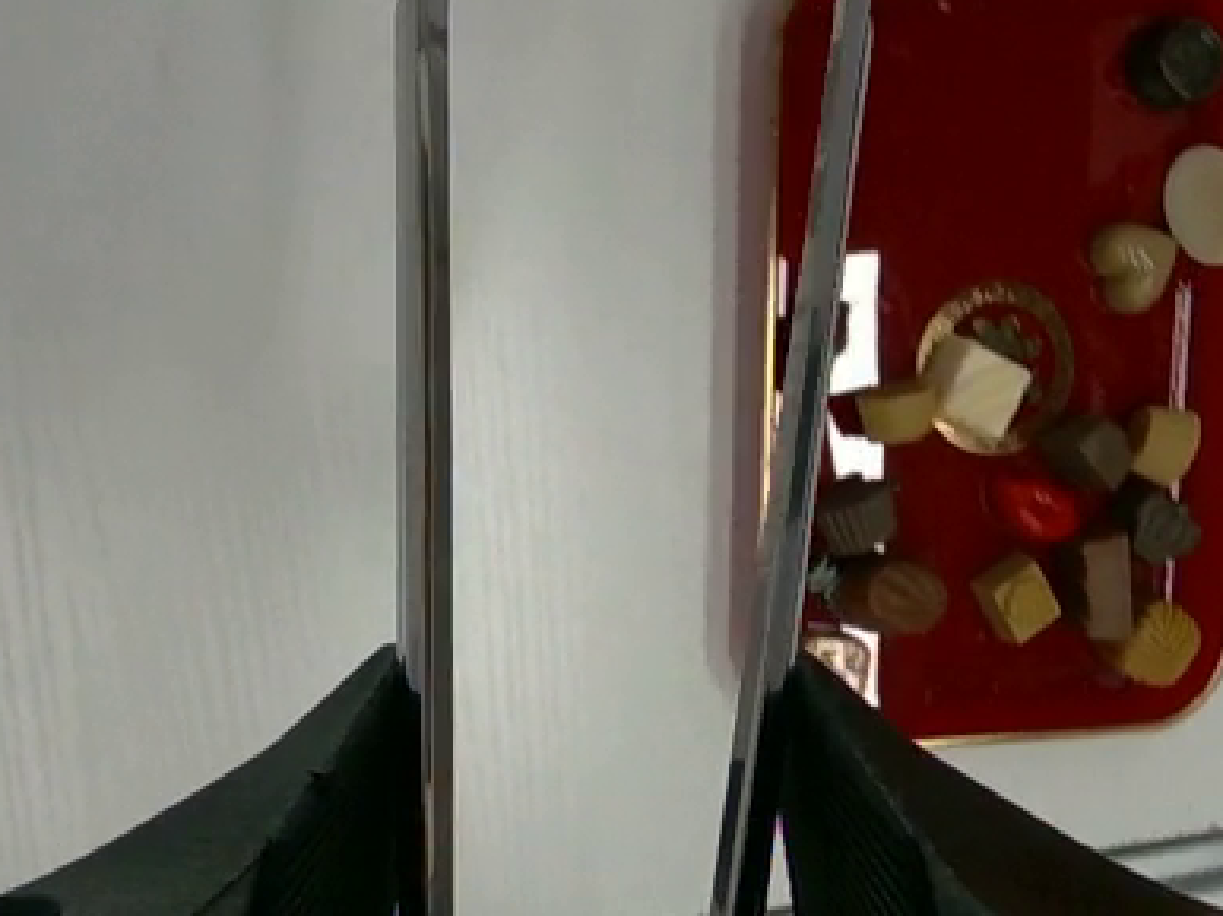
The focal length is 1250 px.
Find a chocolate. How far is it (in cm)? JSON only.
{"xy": [853, 515], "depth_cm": 37.8}
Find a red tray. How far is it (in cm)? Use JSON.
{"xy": [1009, 137], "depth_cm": 38.9}
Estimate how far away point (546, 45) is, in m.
0.356
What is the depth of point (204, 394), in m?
0.349
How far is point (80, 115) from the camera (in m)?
0.333
